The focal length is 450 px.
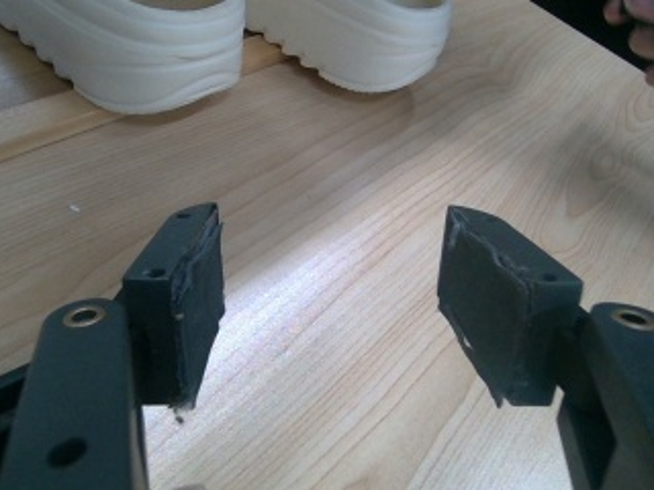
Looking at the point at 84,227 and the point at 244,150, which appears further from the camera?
the point at 244,150

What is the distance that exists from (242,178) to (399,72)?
123 mm

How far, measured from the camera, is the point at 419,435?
174mm

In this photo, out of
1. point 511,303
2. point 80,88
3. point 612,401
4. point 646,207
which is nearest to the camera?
point 612,401

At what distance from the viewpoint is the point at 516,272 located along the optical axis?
83mm

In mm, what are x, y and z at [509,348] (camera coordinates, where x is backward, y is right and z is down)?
(-85, 34, 19)

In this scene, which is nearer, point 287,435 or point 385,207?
point 287,435

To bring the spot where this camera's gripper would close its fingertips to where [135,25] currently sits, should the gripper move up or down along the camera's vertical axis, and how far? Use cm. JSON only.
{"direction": "up", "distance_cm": 8.7}

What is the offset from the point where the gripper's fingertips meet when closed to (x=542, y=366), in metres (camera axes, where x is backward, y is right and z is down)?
(0.024, 0.041, 0.027)

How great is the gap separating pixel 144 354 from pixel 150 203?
0.443ft

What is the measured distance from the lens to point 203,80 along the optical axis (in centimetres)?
20.7

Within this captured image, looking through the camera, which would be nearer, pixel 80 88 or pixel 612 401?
pixel 612 401

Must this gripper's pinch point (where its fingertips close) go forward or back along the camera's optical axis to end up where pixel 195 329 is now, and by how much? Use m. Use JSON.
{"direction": "back", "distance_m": 0.022}

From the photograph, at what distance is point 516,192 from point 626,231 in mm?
79

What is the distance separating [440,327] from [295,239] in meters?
0.08

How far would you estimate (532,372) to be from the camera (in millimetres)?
85

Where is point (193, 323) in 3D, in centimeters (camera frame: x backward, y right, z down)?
(-8.4, -2.6, 1.5)

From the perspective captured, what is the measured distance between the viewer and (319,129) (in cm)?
26.2

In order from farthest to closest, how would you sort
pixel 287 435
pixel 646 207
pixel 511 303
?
pixel 646 207
pixel 287 435
pixel 511 303

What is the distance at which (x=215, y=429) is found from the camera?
15.3 cm

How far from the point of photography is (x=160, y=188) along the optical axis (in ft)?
0.67

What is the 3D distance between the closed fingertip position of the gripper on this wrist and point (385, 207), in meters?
0.14

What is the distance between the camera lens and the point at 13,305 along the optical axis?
0.15m

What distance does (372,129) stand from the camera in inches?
10.91

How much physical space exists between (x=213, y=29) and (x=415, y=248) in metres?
0.14

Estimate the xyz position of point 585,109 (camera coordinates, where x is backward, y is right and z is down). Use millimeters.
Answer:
(-380, 216, -114)

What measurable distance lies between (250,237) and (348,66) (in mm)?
131
